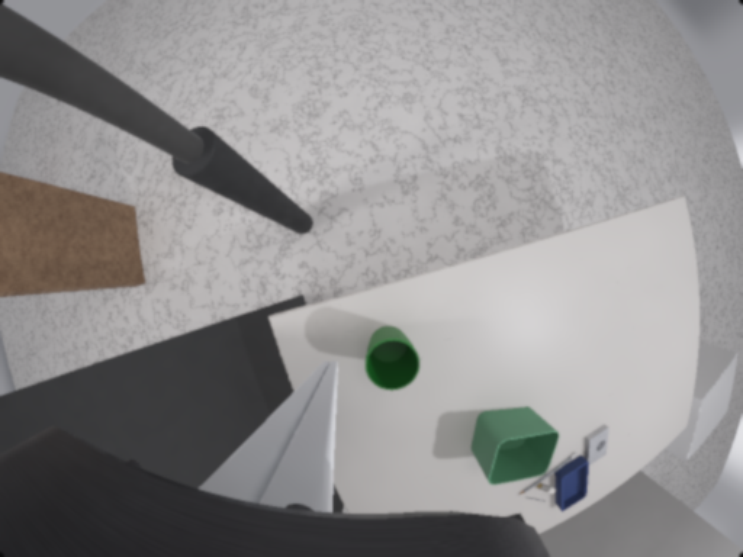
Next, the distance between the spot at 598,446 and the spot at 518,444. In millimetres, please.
221

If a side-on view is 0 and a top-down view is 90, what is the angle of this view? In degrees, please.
89

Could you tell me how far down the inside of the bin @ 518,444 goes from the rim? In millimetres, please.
85

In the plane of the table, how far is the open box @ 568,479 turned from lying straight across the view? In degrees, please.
70

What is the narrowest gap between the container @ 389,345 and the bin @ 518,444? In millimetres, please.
157

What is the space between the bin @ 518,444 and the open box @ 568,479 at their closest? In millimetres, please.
135

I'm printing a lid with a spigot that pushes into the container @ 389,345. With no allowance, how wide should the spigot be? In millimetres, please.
55

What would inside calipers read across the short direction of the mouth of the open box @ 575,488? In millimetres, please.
58

